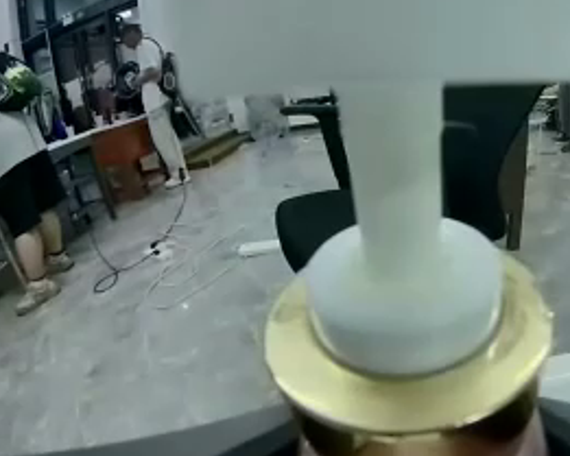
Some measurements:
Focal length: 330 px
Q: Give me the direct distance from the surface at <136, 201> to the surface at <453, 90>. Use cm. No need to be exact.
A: 321
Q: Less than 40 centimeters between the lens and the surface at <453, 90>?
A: no
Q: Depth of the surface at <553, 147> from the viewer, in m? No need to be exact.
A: 2.37
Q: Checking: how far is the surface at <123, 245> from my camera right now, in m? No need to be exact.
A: 2.45
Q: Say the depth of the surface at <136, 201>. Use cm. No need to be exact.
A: 342
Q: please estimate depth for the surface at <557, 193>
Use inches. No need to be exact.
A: 63
